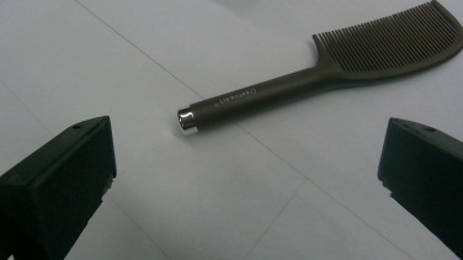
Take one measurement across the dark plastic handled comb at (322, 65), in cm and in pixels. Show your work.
True span ≈ 20.6 cm
Edges: (192, 103), (461, 25)
Span in the image = √((461 − 192)² + (103 − 25)²) = 280 px
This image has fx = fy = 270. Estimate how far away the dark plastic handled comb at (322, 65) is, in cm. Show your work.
Depth = focal length × true span / span in the image = 270 × 20.6 / 280 = 19.9 cm
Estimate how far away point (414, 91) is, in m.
0.187
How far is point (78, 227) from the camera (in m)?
0.070
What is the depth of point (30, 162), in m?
0.064
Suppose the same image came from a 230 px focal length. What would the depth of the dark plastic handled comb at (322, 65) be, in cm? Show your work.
Depth = focal length × true span / span in the image = 230 × 20.6 / 280 = 16.9 cm
